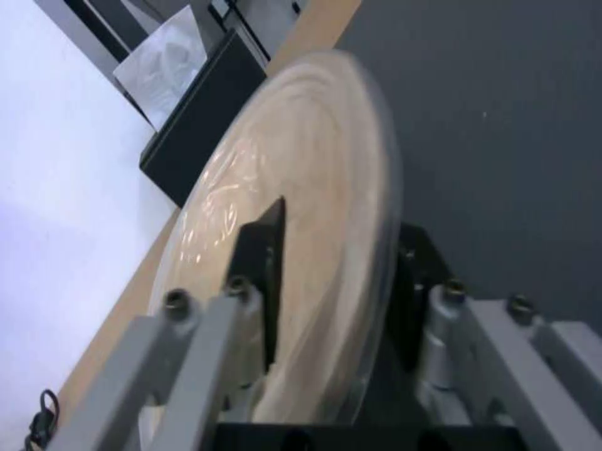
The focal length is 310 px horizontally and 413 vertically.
In this picture, how far from the camera is the spot at pixel 136,29? Answer in a sentence. Measured from the camera, the spot at pixel 136,29 is 65.7 cm away.
What's the distance between the spot at pixel 569,215 and the spot at pixel 542,131? Answer in a sentence. The distance separating the spot at pixel 569,215 and the spot at pixel 542,131 is roughly 4.1 cm.
Less than 5 cm between the lens and the spot at pixel 569,215? no
